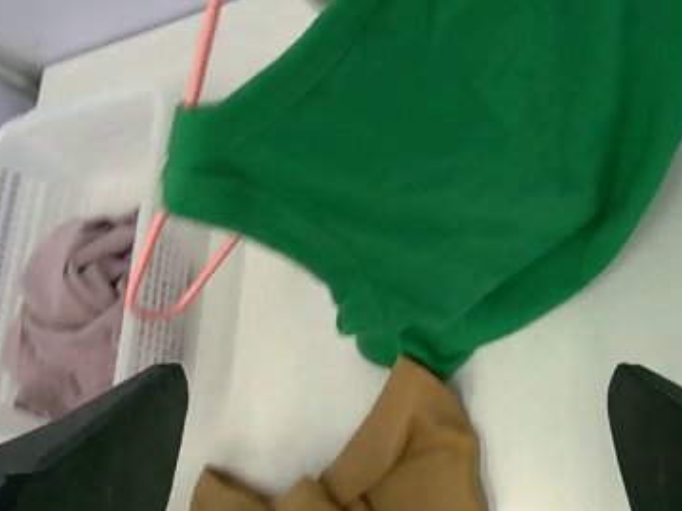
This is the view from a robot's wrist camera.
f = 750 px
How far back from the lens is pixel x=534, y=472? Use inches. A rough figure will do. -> 21 inches
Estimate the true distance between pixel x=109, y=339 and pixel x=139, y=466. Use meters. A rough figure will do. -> 0.62 meters
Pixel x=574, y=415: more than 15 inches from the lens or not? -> Yep
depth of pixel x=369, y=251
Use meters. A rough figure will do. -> 0.39 meters
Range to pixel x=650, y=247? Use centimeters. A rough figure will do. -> 53 centimeters
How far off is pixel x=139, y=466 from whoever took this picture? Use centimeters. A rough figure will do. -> 13 centimeters
